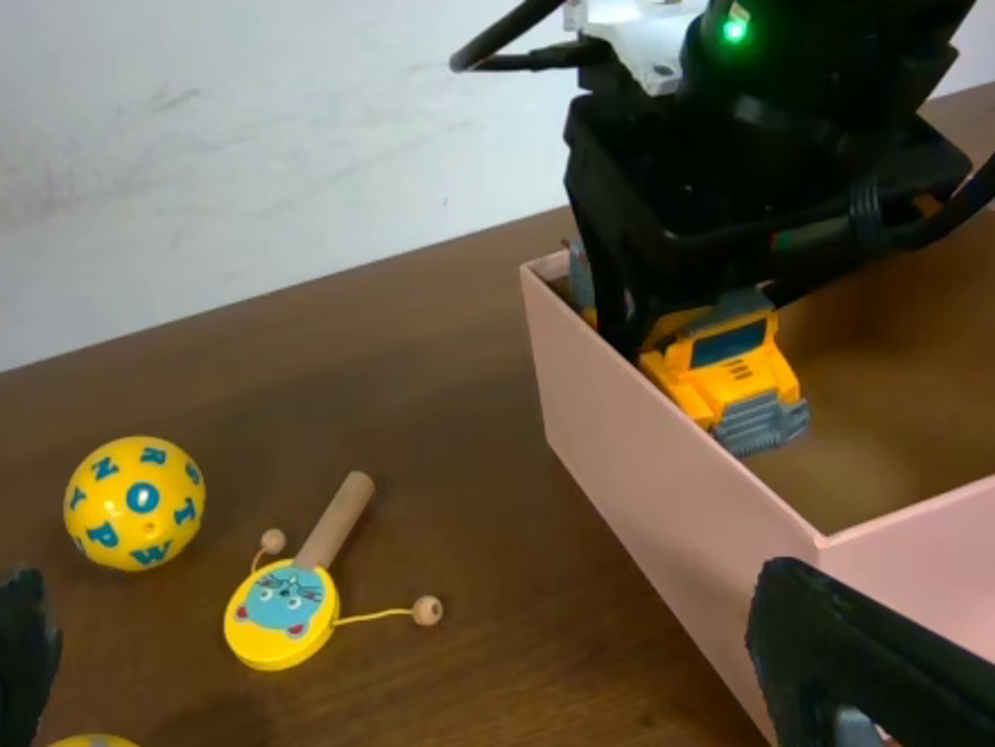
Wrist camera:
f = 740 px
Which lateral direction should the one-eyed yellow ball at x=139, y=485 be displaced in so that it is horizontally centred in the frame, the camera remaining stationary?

right

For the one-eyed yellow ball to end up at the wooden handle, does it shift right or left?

right

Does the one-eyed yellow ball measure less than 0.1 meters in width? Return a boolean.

true

